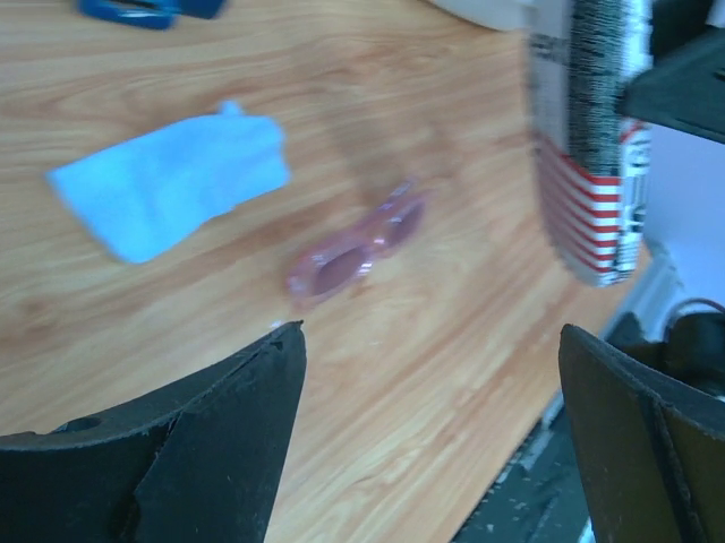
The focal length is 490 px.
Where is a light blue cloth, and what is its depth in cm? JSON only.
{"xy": [163, 181], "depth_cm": 28.3}
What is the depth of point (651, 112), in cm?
19.2
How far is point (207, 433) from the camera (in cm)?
8.5
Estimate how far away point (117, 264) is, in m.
0.27
